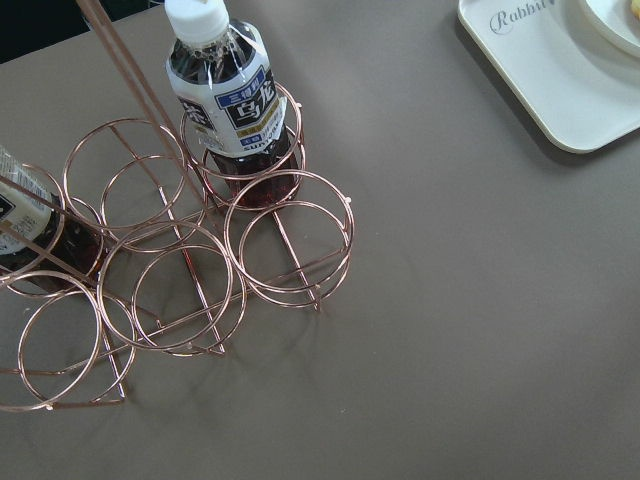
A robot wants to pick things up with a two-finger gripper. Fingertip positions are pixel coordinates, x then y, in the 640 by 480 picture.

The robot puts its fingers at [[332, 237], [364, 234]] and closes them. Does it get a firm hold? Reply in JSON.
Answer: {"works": true}

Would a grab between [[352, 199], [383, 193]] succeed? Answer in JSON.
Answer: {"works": false, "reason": "misses"}

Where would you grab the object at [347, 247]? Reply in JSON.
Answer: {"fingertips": [[328, 236], [369, 245]]}

